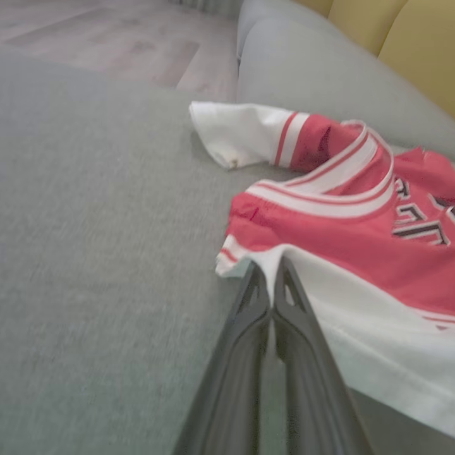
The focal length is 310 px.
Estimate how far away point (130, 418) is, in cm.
12.0
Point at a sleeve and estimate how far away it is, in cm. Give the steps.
Position in the image: (251, 133)
Opposite edges: (198, 134), (355, 142)
Apparent span = √((355 − 198)² + (142 − 134)²) = 157 px
Physical span ≈ 12.2 cm
Depth = focal length × physical span ÷ apparent span = 310 × 12.2 ÷ 157 = 24.1 cm
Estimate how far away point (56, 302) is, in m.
0.14
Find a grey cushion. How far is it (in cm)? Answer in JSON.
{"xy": [307, 71], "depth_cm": 69.3}
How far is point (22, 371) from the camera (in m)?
0.12
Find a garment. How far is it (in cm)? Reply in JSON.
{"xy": [447, 279], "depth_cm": 19.5}
